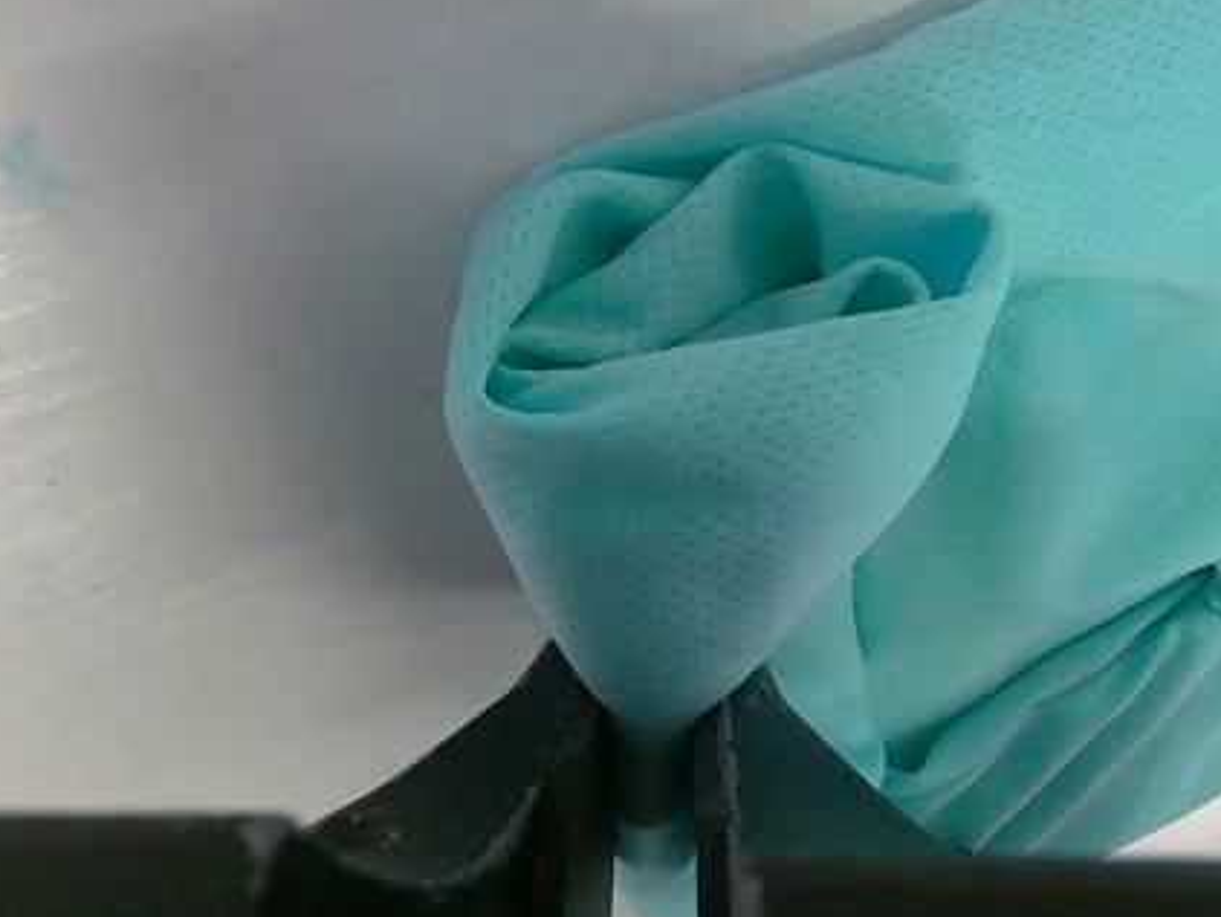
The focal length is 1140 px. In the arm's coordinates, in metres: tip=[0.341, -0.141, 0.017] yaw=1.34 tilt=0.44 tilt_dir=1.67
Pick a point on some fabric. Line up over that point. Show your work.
Fabric: at (1112, 377)
Going straight down, the gripper lands at: (654, 601)
Offset right in the image ≈ 0.065 m
Offset up in the image ≈ 0.022 m
Image right, in the arm's axes = (cos(yaw), sin(yaw)) = (cos(1.34), sin(1.34)) = (0.229, 0.973)
Image up, in the arm's axes = (-sin(yaw), cos(yaw)) = (-0.973, 0.229)
Move = offset right · image right + offset up · image up = 0.065 · (0.229, 0.973) + 0.022 · (-0.973, 0.229) = (-0.007, 0.068) m
Target = tip + move = (0.341, -0.141) + (-0.007, 0.068) = (0.334, -0.073) m
Length of the move = √((-0.007)² + 0.068²) = 0.068 m
Lined up before moving (within 0.02 m)? 0.068 ≥ 0.02, so no
